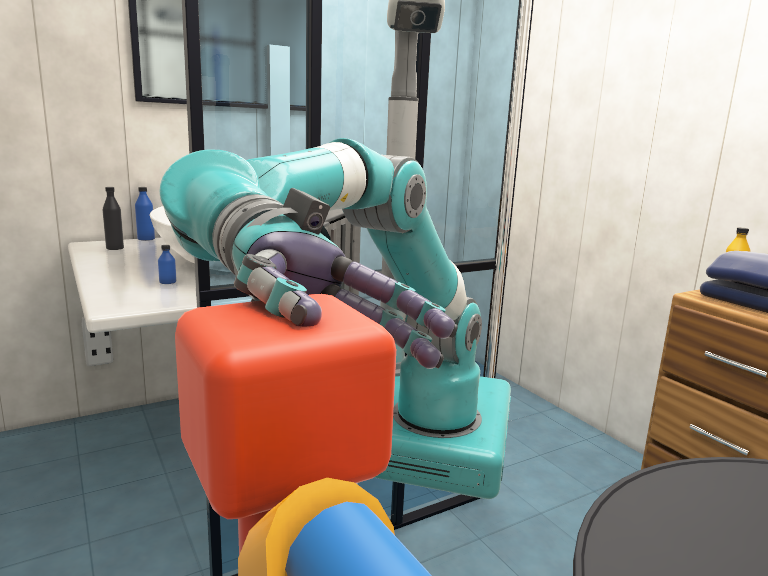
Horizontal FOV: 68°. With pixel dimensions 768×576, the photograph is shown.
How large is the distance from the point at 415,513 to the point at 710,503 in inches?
69.38

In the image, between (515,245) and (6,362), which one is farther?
(515,245)

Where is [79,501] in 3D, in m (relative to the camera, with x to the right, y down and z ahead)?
(-1.140, 0.799, 2.131)

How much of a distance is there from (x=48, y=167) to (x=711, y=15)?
2723 millimetres

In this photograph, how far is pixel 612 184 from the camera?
2.60m

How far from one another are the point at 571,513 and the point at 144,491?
64.87 inches

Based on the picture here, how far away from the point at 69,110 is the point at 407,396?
222.3cm

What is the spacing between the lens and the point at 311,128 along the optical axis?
59.71 inches

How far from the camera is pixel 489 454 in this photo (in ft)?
2.76

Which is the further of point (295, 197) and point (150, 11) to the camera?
point (150, 11)

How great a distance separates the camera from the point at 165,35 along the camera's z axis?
8.161 feet

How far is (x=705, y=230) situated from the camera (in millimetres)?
2257

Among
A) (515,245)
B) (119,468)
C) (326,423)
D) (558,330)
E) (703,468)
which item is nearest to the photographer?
(326,423)

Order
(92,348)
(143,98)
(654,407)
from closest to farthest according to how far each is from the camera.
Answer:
1. (654,407)
2. (143,98)
3. (92,348)

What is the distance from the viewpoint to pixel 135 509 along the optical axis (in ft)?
6.89

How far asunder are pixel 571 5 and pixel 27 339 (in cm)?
293.7

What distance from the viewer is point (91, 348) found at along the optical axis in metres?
2.67

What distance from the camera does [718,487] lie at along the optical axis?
516 millimetres

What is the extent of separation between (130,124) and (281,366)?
8.677ft

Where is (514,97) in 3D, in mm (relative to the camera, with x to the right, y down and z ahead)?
(353, -515, 1538)

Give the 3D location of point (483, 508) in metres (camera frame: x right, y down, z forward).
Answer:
(0.383, 0.848, 2.189)

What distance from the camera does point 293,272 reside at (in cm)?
34.5
